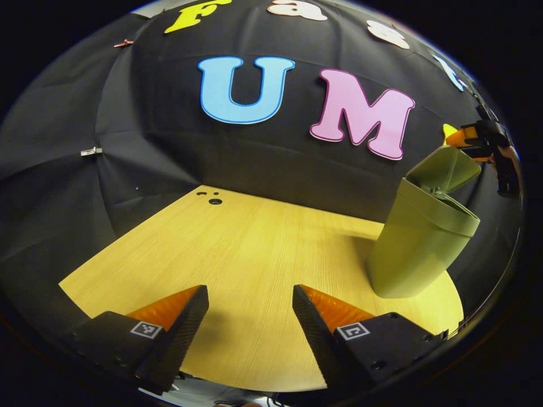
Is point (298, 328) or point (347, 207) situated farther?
point (347, 207)

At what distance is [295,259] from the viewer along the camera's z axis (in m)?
0.459

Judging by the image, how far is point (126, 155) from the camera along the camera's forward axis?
0.543m

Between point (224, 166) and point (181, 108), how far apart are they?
12.53 inches

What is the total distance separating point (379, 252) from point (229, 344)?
1.408ft

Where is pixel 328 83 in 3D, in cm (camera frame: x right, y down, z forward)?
(20.6, -45.3, 45.9)

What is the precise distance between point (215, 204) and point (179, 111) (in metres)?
0.444

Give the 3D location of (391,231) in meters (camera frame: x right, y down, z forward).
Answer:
(0.303, 0.075, 0.379)

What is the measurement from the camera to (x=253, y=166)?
66.8 centimetres

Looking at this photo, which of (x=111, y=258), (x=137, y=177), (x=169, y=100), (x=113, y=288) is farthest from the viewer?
(x=137, y=177)

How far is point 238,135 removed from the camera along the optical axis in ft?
1.957

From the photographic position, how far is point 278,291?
1.136ft

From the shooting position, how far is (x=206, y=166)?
0.686 m

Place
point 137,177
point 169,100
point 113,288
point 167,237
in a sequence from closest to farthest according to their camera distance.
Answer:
point 113,288
point 167,237
point 169,100
point 137,177

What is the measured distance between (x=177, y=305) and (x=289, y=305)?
0.920 ft

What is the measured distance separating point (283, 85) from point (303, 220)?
0.555 meters

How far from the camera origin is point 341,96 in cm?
47.8

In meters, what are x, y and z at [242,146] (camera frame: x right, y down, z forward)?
(-0.101, -0.235, 0.621)

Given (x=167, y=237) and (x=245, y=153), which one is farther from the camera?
(x=245, y=153)

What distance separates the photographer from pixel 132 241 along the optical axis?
1.220ft

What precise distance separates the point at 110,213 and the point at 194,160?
0.473 metres

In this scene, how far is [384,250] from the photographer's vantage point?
0.385 m
